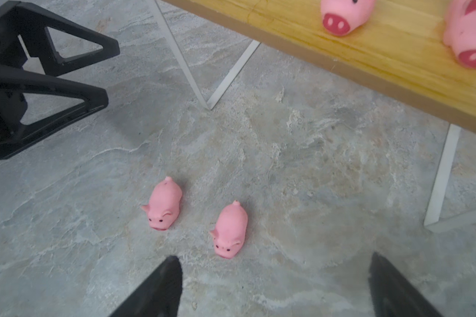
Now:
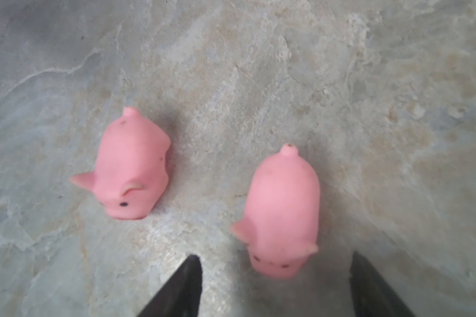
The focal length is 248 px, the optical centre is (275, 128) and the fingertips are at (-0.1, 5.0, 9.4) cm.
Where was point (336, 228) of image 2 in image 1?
[253, 240]
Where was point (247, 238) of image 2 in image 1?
[214, 238]
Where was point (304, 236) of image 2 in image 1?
[237, 237]
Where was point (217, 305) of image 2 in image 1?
[195, 274]
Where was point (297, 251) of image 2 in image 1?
[233, 242]
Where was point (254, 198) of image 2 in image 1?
[219, 222]
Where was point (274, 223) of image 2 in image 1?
[226, 232]
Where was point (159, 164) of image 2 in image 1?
[177, 204]
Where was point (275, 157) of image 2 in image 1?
[230, 205]
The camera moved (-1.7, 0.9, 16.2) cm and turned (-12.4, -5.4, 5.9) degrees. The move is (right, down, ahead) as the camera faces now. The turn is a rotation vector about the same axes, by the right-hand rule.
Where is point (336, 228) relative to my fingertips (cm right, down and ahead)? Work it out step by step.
In image 1: (253, 240)
Lens distortion: small
Corrected for the turn = (253, 240) rotated by (12.4, 5.4, -5.9) degrees = (285, 181)
Shift in x = 285 − 336 = -51 px
Pixels from centre = 285 − 275 = 10 px
Depth = (focal length × move right − pixels from centre × move ahead) ÷ shift = (248 × (-1.7) − 10 × 16.2) ÷ (-51) = (-421.6 − 162) ÷ (-51) = -583.6 ÷ (-51) = 11.4 cm
Right of the camera ≈ 2.8 cm
Down from the camera ≈ 4.4 cm
Offset = (right, down, depth) − fingertips = (2.8, 4.4, 11.4) − (-0.1, 5.0, 9.4) = (2.9, -0.6, 2.0) cm
Between the fingers? no
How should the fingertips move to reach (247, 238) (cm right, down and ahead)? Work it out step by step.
In image 1: (214, 238)
Lens distortion: small, but non-square pixels can throw off triangulation
Depth ≈ 9.0 cm
Right of the camera ≈ -1.0 cm
Down from the camera ≈ 3.8 cm
Offset = (right, down, depth) − fingertips = (-1.0, 3.8, 9.0) − (-0.1, 5.0, 9.4) = (-0.9, -1.2, -0.4) cm
Between the fingers? maybe
